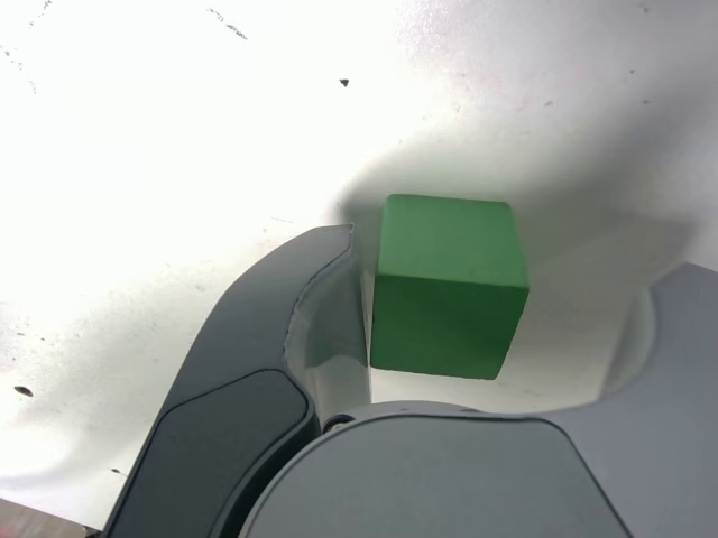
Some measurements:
**Question:** Tell me the actual length of the green cube. I need it in cm. Format: JSON
**Answer:** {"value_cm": 5.4}

**Question:** Find the depth of the green cube. I need it in cm. Format: JSON
**Answer:** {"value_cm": 10.8}

**Question:** Width of the green cube please. I need it in cm. Format: JSON
**Answer:** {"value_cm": 3.8}

